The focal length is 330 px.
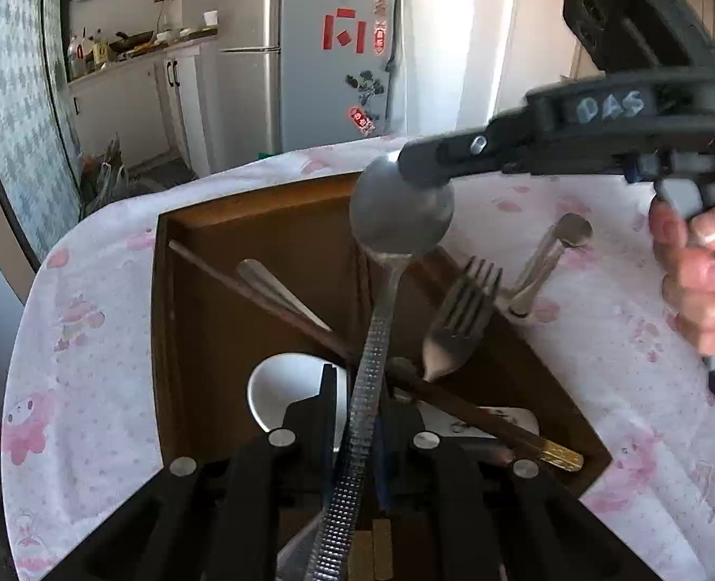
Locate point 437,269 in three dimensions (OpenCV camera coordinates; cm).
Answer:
(5.1, -1.3, 20.2)

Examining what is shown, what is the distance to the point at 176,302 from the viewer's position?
179mm

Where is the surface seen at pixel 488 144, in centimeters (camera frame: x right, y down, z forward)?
(4.9, -5.5, 10.8)

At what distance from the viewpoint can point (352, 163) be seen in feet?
1.133

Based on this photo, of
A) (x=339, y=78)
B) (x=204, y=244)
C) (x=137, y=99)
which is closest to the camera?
(x=204, y=244)

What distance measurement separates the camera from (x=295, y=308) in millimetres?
169

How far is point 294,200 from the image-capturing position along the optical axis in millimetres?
258

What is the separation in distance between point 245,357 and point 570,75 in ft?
5.551

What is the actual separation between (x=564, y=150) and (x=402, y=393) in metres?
0.113

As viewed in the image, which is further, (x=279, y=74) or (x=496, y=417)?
(x=279, y=74)

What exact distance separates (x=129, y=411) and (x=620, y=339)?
12.99 inches

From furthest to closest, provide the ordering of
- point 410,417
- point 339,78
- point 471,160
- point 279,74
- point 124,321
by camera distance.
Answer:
point 339,78 → point 279,74 → point 124,321 → point 471,160 → point 410,417

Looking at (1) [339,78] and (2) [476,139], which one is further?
(1) [339,78]

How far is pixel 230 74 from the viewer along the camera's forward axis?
0.761m

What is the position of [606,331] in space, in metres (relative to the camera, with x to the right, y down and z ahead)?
(0.189, 0.030, 0.195)

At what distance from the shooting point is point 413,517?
4.36 inches

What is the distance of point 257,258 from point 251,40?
72.9 centimetres

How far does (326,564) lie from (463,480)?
0.135 ft

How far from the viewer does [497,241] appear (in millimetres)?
261

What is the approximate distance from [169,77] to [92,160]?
1.844 ft

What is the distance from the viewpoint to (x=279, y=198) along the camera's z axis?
25.2 cm

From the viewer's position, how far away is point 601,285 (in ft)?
0.764
